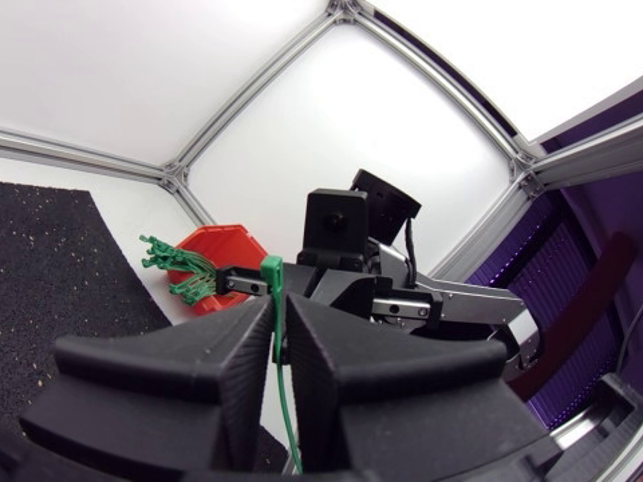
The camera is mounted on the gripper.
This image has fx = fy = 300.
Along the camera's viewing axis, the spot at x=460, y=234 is 29 inches out.
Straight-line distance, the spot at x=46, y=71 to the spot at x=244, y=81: 22 inches.
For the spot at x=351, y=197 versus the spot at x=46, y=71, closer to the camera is the spot at x=351, y=197.
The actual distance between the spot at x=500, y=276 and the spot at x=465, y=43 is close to 93 inches.
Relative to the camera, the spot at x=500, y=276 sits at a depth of 93 inches.
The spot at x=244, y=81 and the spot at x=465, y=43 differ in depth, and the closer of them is the spot at x=465, y=43.
